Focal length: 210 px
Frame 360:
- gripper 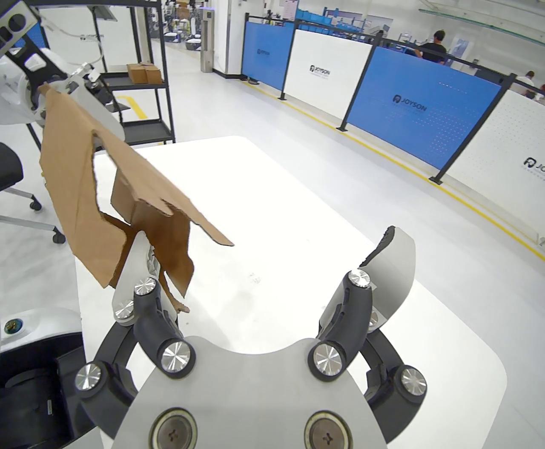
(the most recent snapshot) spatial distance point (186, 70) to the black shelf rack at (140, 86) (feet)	12.4
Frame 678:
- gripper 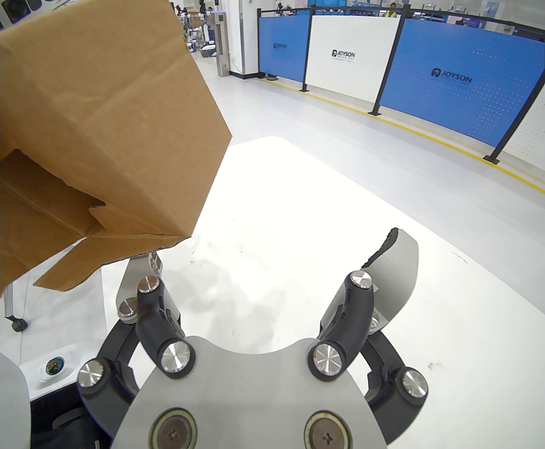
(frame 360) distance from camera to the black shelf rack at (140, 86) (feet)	4.2
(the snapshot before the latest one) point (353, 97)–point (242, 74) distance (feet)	8.4
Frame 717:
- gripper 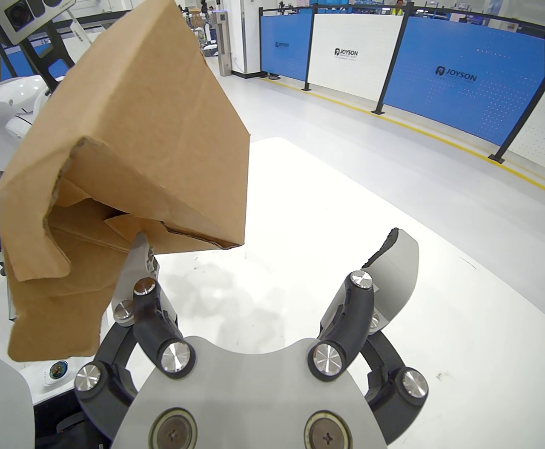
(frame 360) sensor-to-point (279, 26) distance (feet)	9.9
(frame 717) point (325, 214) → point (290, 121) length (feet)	7.7
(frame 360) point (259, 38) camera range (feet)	11.1
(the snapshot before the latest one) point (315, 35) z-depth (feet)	9.0
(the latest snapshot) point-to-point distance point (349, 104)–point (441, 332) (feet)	10.8
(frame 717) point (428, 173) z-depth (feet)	5.3
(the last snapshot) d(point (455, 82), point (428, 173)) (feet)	3.7
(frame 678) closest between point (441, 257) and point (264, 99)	point (441, 257)
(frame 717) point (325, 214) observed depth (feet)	1.5
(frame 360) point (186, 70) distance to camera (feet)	13.6
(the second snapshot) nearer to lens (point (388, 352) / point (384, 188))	point (388, 352)
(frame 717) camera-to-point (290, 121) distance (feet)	8.0
